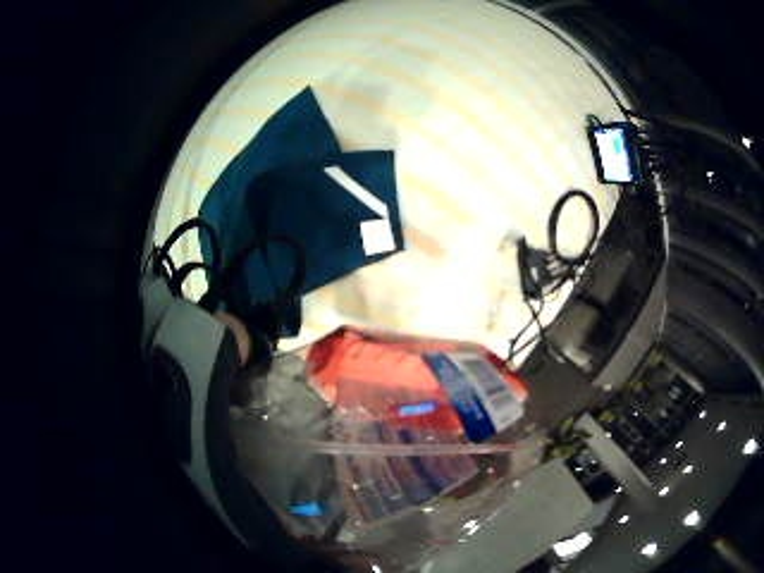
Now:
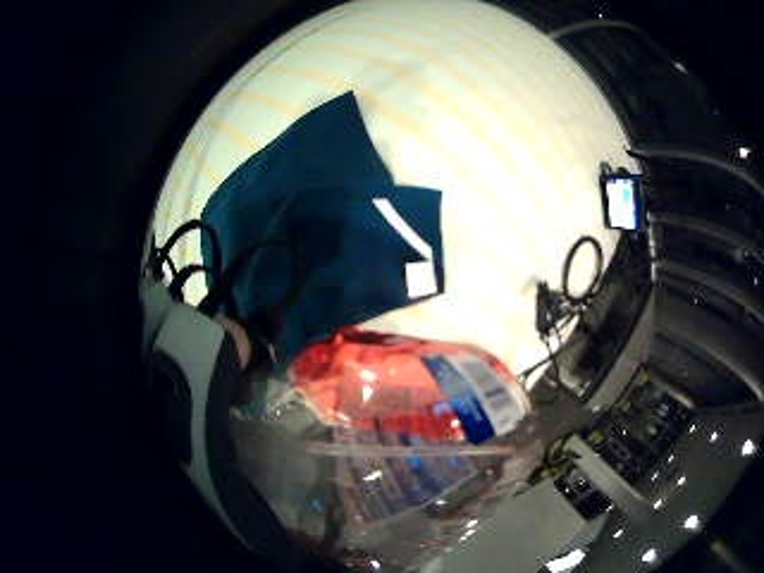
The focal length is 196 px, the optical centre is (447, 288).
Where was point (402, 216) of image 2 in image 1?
[355, 179]
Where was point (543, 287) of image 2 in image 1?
[523, 245]
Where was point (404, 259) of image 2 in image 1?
[359, 219]
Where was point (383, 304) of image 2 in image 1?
[342, 265]
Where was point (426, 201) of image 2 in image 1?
[378, 163]
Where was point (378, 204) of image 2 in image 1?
[330, 171]
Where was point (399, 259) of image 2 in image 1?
[354, 220]
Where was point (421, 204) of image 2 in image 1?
[373, 165]
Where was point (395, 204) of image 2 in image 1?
[347, 169]
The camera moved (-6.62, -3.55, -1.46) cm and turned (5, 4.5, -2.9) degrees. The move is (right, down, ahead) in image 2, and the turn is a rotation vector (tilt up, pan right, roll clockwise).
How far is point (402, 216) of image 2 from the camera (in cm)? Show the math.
Same point in image 1: (355, 179)
Lens distortion: too large to triangulate
Depth ≈ 21.0 cm
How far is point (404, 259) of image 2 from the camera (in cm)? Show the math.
Same point in image 1: (359, 219)
Lens distortion: too large to triangulate
Depth ≈ 22.2 cm
